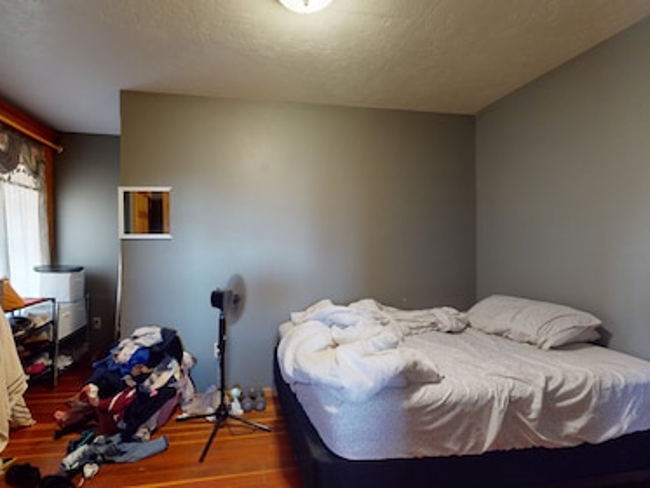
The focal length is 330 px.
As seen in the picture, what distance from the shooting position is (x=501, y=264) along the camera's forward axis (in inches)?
118

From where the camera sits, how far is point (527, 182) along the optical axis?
2.77 meters

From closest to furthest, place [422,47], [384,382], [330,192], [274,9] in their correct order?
[384,382] < [274,9] < [422,47] < [330,192]

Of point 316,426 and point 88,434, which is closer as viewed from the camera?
point 316,426

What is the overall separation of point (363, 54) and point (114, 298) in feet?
10.9

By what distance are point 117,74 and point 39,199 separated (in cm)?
170

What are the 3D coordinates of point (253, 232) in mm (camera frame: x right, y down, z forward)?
(-641, -92, 2700)

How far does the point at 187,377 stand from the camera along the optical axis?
2.43 meters

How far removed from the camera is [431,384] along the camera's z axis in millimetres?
1510

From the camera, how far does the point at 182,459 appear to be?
5.94 ft

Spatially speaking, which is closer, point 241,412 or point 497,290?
point 241,412

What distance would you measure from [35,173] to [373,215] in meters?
3.22

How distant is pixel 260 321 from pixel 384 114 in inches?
82.4

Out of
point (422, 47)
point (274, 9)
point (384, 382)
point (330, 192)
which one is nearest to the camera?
point (384, 382)

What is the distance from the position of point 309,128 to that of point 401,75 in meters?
0.79

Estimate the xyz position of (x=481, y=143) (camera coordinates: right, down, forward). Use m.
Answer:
(1.33, -0.89, 3.21)

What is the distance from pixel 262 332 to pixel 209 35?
2.13 meters

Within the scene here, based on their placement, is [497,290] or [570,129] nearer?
[570,129]

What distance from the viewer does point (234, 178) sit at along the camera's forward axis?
2648 mm

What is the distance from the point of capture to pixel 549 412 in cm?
163

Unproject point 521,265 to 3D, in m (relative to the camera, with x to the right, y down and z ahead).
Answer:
(1.45, 0.17, 2.81)

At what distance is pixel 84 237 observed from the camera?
3.22 meters

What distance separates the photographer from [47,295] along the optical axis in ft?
8.88
